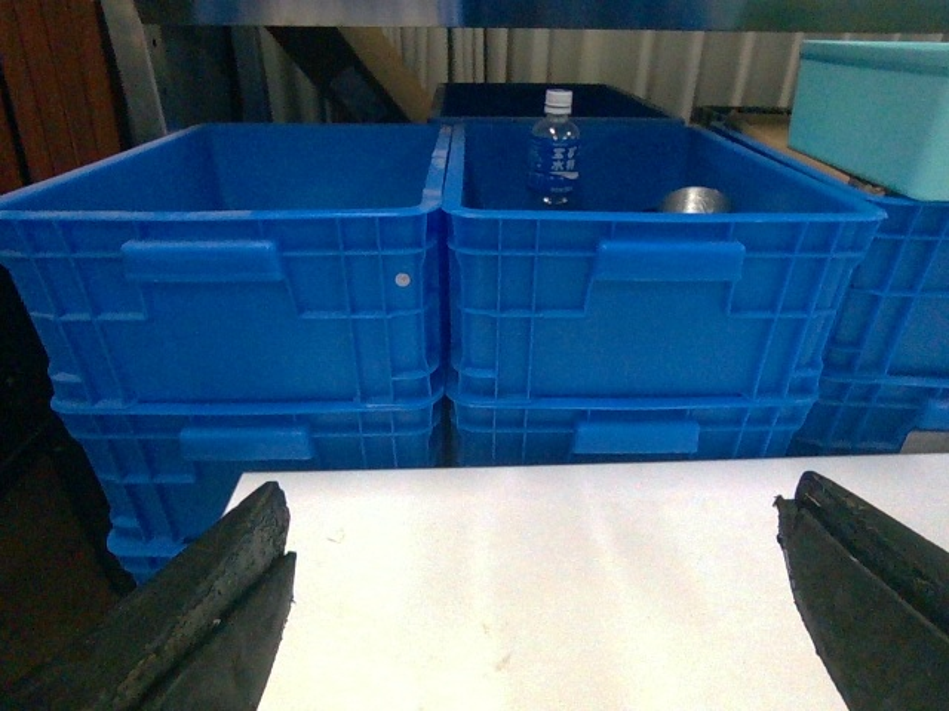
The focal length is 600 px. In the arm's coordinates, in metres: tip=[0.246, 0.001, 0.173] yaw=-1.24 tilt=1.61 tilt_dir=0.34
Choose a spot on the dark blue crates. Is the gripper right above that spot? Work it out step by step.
Dark blue crates: at (512, 296)
Going straight down, the gripper lands: below the image
Gap right in the image: about 0.009 m
Gap up in the image: about 0.334 m
Image right, in the arm's axes = (cos(yaw), sin(yaw)) = (cos(-1.24), sin(-1.24)) = (0.325, -0.946)
Image up, in the arm's axes = (-sin(yaw), cos(yaw)) = (0.946, 0.325)
Move = gap right * image right + gap up * image up = 0.009 * (0.325, -0.946) + 0.334 * (0.946, 0.325) = (0.319, 0.100) m
Target = tip + move = (0.246, 0.001) + (0.319, 0.100) = (0.565, 0.101) m
Distance to move = sqrt(0.319^2 + 0.100^2) = 0.334 m
Lined up (within 0.02 m)? 0.334 >= 0.02, so no
